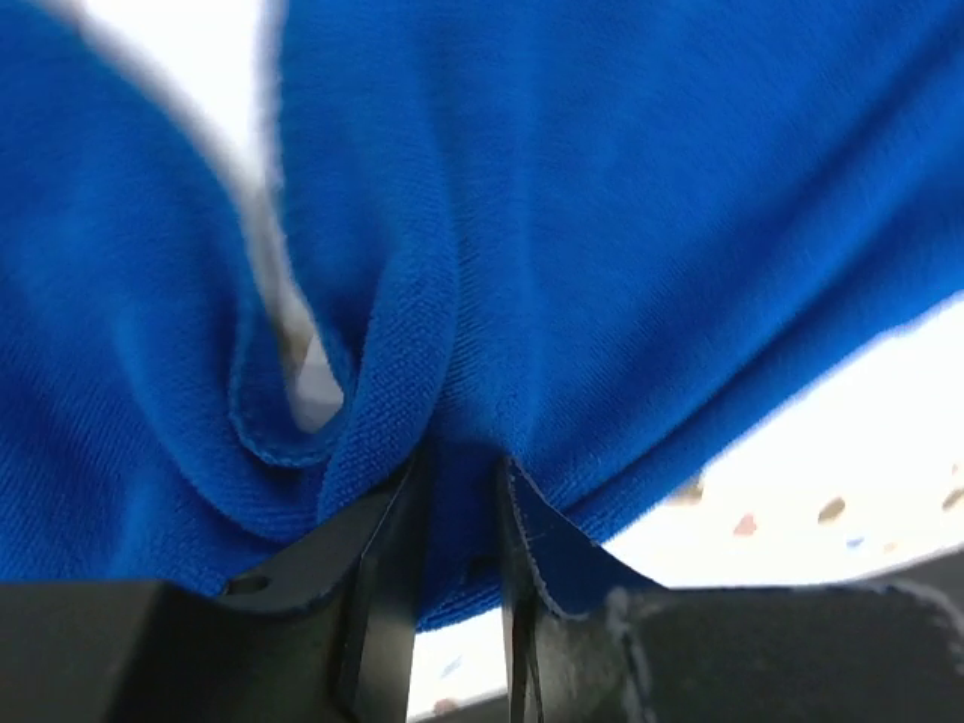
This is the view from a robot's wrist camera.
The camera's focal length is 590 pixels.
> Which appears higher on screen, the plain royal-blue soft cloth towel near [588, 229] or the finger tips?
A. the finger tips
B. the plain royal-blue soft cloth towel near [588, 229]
B
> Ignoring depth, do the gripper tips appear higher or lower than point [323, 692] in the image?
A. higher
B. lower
A
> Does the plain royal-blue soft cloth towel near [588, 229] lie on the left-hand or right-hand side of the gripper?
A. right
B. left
A
